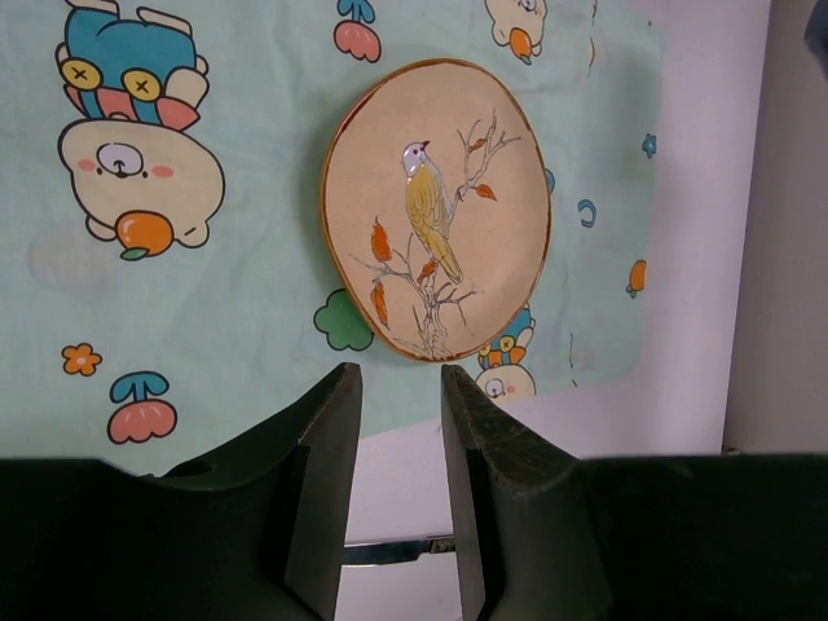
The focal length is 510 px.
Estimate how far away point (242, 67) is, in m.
0.270
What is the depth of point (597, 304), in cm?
50.1
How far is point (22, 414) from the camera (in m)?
0.232
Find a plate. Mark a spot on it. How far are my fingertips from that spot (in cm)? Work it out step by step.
Where the fingertips would meet: at (397, 373), depth ≈ 14.9 cm
Plate: at (437, 201), depth ≈ 35.3 cm
Forward = object depth − fingertip depth = 35.3 − 14.9 = 20.4 cm
Right of the fingertips ≈ 2.0 cm
Down from the fingertips ≈ -9.7 cm
Distance = √(forward² + right² + down²) = √(20.4² + 2.0² + (-9.7)²) = 22.7 cm
